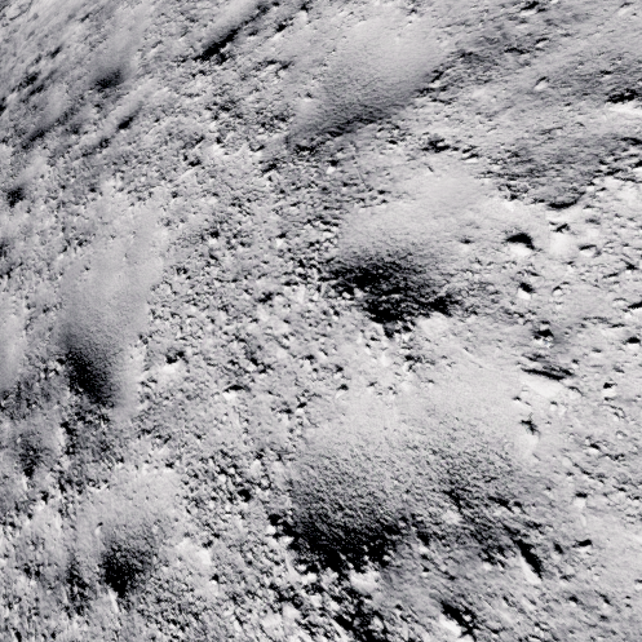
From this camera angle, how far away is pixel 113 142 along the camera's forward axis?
14.4 feet

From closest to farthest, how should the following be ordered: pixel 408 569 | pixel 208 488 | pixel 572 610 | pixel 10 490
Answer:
pixel 572 610 → pixel 408 569 → pixel 208 488 → pixel 10 490

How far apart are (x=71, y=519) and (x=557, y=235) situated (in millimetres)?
3116

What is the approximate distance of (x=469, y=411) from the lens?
156cm

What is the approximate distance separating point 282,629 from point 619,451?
1.43 metres

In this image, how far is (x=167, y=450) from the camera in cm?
243

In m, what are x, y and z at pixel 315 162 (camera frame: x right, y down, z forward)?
(-0.03, -0.97, 2.43)

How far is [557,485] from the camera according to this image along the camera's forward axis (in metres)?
1.35

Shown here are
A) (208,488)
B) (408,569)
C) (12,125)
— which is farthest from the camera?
(12,125)

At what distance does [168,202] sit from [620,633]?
345cm

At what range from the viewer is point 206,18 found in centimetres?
408

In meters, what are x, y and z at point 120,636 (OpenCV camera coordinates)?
(-0.98, 1.53, 2.23)

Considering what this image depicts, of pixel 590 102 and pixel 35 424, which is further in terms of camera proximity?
pixel 35 424

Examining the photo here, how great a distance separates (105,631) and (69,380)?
1.69 metres

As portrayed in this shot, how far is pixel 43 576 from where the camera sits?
8.91 feet

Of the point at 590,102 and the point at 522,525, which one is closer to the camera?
the point at 522,525

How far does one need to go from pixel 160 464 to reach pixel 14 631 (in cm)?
139

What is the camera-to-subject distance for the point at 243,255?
2.55m

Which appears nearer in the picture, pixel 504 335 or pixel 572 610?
pixel 572 610

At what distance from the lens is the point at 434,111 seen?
2029 mm

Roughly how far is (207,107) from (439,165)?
7.97 ft

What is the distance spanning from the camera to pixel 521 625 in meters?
1.32

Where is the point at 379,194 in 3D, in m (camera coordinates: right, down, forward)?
(0.30, -0.66, 2.08)
